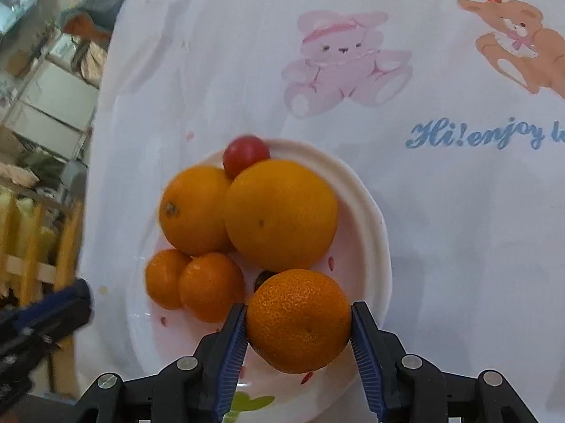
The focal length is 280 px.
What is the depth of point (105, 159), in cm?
25.5
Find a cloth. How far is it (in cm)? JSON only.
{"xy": [518, 177], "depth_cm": 12.0}
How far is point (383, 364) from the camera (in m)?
0.077
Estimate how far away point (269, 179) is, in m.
0.137
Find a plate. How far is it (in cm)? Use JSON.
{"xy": [273, 401], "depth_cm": 14.0}
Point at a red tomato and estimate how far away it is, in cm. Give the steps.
Pixel: (245, 151)
Edge pixels: (223, 164), (264, 142)
Apparent size = sqrt((264 - 223)**2 + (164 - 142)**2) = 47 px
Physical size ~ 3.0 cm
Distance from the camera = focal length * physical size / apparent size = 280 * 3.0 / 47 = 17.9 cm
